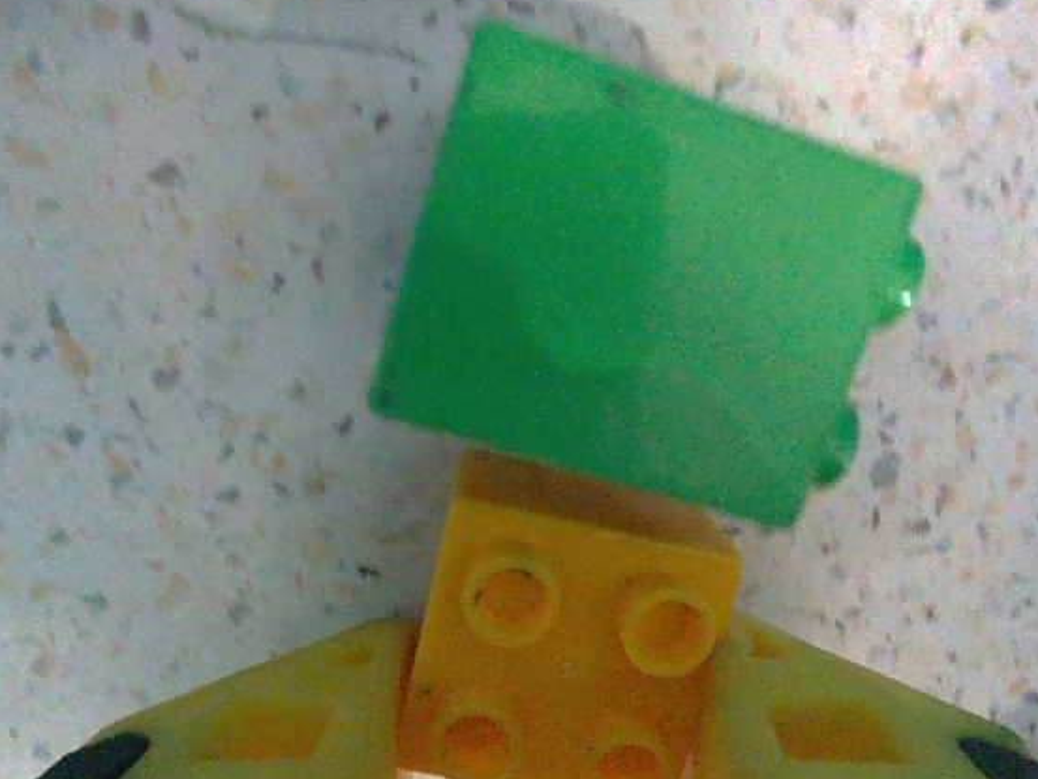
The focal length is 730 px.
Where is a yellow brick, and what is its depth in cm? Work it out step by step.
Pixel: (582, 594)
Endpoints: (428, 605), (708, 676)
Apparent size = sqrt((708 - 428)**2 + (676 - 605)**2) = 289 px
Actual size ~ 3.0 cm
Depth = focal length * actual size / apparent size = 730 * 3.0 / 289 = 7.6 cm
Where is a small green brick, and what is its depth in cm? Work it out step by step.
Pixel: (650, 284)
Endpoints: (423, 214), (861, 347)
Apparent size = sqrt((861 - 423)**2 + (347 - 214)**2) = 458 px
Actual size ~ 3.8 cm
Depth = focal length * actual size / apparent size = 730 * 3.8 / 458 = 6.1 cm
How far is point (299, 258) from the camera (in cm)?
8.6
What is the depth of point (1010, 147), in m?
0.09
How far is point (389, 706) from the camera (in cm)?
6.9
